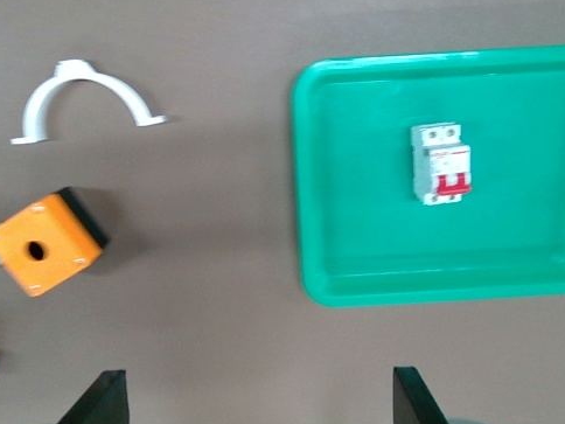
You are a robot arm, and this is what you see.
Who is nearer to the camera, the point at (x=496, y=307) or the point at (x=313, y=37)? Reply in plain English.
Should be the point at (x=313, y=37).
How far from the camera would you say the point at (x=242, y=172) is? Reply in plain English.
0.487m.
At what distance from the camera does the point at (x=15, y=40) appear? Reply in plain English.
Its depth is about 0.447m.
